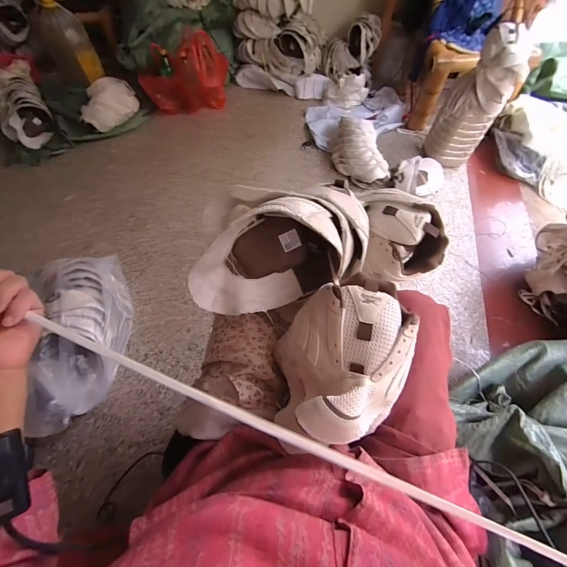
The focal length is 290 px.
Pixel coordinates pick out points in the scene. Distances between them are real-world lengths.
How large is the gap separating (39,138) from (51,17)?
553 millimetres

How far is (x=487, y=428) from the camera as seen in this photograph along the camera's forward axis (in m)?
0.60

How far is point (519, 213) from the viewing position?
1.22 m

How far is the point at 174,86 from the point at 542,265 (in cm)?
171.6

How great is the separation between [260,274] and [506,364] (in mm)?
714

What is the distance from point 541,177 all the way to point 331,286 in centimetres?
150.1

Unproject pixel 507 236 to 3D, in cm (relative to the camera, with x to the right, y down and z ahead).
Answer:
(88.1, -18.5, 113.7)

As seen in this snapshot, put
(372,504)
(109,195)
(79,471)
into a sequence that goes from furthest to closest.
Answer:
(109,195), (79,471), (372,504)

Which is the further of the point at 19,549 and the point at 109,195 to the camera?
the point at 109,195

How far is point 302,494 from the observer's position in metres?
0.26

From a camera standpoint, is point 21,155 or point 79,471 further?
point 21,155

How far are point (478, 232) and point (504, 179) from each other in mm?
398

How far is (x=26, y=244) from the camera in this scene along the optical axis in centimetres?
117.7

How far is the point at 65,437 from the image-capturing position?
721mm

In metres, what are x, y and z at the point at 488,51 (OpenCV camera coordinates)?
(0.715, -0.808, 1.007)

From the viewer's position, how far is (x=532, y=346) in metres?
0.73

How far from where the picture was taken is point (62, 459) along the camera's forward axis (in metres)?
0.70

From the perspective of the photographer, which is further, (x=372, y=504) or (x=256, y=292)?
(x=256, y=292)

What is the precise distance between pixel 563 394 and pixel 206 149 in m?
1.48

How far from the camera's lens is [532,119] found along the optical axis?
4.124 ft

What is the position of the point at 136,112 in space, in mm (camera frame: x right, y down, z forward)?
(-717, -835, 1409)

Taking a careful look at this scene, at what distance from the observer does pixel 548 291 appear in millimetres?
918

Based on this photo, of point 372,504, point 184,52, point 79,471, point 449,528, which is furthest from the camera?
point 184,52
